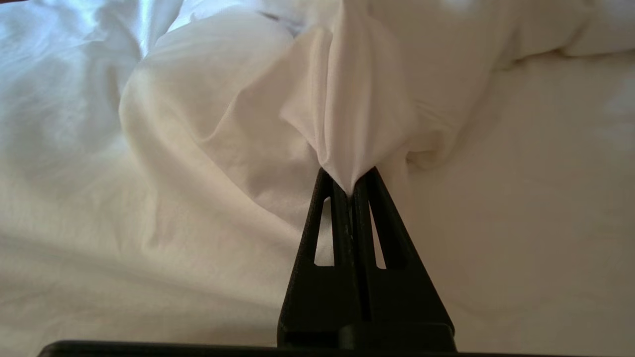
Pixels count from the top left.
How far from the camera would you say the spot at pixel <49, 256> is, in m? The camera is 0.270 m from the spot at pixel <49, 256>.
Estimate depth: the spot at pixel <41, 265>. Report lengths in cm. 26.6 cm from the camera.
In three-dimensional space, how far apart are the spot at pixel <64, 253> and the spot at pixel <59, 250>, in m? Approximately 0.005 m.
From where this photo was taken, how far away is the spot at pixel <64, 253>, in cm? Roughly 26.9 cm.
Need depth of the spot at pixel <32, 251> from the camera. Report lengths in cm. Roughly 27.0 cm from the viewpoint.
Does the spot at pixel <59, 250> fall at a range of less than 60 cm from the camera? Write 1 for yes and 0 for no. 1
